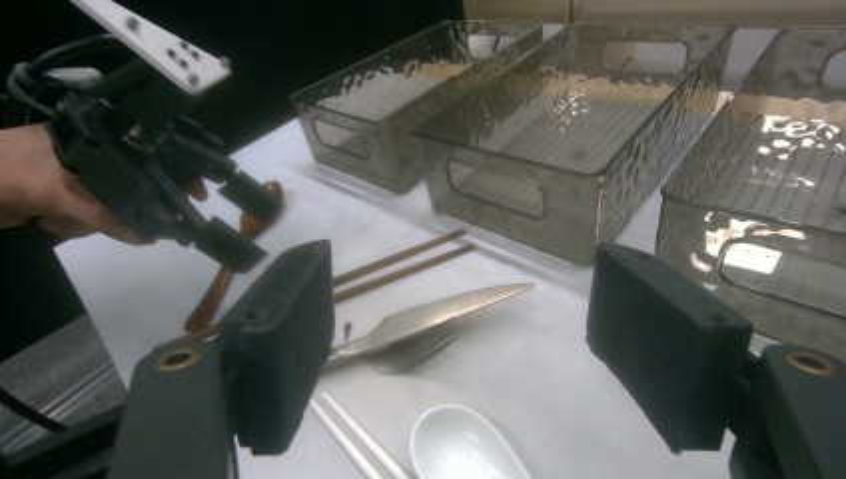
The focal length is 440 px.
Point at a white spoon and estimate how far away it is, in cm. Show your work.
Location: (459, 446)
Opposite edges: (412, 442), (505, 442)
Size in the image = 505 - 412 = 93 px
Actual size ≈ 4.5 cm
Depth = focal length · actual size / size in the image = 440 · 4.5 / 93 = 21.3 cm
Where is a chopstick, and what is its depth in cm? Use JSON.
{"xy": [374, 462], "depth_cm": 22.6}
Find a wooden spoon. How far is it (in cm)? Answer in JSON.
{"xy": [194, 324], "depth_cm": 33.2}
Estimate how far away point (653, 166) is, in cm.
31.8
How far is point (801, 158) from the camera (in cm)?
33.6
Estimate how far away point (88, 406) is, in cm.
110.1
